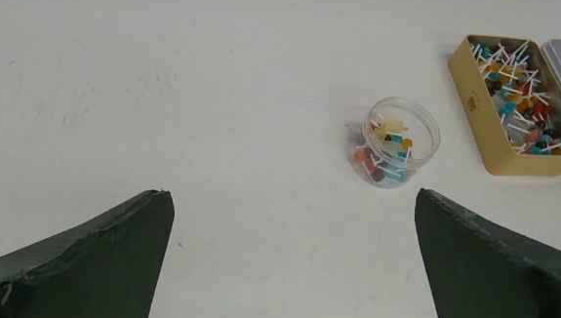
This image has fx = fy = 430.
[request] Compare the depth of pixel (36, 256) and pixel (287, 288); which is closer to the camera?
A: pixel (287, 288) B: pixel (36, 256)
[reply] B
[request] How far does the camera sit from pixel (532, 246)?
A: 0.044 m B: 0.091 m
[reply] B
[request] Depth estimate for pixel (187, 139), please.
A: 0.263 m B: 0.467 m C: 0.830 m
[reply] B
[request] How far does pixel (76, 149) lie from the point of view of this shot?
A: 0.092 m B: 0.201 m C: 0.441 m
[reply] C
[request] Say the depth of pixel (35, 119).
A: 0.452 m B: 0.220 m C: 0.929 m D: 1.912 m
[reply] A
